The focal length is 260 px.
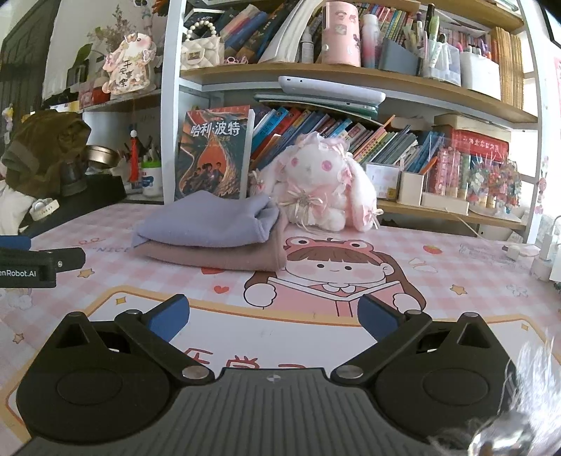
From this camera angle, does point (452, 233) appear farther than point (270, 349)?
Yes

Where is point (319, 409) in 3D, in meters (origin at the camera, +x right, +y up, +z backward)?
(0.010, -0.036, -0.044)

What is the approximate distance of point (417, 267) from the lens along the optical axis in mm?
333

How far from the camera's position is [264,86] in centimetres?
57.8

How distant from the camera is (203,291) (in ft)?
0.889

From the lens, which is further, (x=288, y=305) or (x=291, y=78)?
(x=291, y=78)

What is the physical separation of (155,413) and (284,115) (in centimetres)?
61.7

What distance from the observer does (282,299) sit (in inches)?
10.36

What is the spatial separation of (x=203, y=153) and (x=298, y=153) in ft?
0.674

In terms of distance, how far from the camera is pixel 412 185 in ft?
1.685

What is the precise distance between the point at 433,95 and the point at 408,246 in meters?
0.377

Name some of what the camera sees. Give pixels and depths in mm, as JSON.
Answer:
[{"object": "white plush bunny", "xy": [323, 189], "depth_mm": 448}, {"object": "upright book", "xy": [212, 154], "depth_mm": 519}]

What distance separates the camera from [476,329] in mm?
62

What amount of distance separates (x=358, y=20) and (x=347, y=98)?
0.657 feet

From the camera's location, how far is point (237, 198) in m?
0.510

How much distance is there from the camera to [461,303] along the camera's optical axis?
0.793 ft

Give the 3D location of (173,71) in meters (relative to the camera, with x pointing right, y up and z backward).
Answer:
(-0.229, 0.376, -0.489)
